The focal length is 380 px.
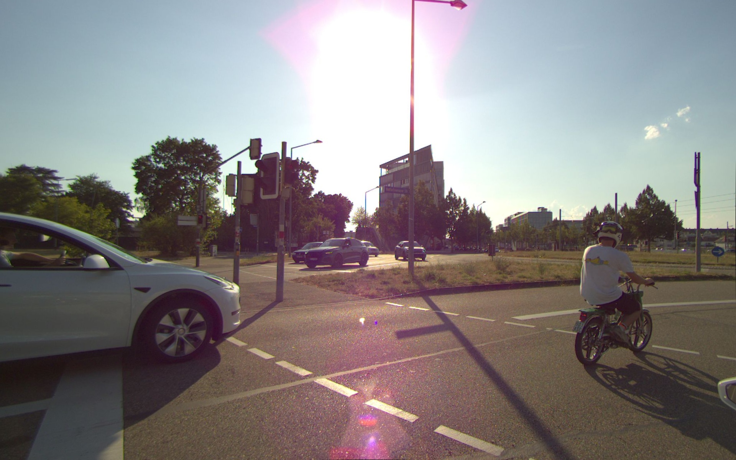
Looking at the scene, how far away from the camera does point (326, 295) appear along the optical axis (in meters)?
8.80

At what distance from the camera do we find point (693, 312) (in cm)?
764

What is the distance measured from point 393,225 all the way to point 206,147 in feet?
119

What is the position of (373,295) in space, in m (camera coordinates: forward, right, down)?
(8.86, 0.06, 1.42)

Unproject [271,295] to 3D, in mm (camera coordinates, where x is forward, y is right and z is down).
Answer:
(8562, -2239, 1366)

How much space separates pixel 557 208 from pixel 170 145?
242 feet

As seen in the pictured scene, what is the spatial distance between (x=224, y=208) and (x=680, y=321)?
6551 centimetres

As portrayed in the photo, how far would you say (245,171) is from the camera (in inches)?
439

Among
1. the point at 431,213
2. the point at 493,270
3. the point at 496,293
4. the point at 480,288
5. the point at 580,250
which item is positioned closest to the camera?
the point at 580,250

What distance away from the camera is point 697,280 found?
13.4 meters

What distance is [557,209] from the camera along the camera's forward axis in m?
75.8

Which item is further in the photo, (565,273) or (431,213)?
(431,213)

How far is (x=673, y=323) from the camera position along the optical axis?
6573 millimetres

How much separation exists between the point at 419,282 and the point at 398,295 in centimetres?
132

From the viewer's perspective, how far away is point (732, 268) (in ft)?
60.2

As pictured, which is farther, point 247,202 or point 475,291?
point 247,202

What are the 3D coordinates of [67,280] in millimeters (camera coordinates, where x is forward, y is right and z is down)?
(3671, -2950, 441)

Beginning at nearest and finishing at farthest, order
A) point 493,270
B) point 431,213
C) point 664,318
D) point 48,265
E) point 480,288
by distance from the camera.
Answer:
point 48,265 < point 664,318 < point 480,288 < point 493,270 < point 431,213

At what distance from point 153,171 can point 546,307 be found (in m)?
71.1

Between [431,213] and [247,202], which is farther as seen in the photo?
[431,213]

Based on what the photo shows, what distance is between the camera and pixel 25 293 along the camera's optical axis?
3464 mm

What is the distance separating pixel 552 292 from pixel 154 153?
71.3 m

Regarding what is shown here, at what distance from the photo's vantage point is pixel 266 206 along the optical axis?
62240 millimetres
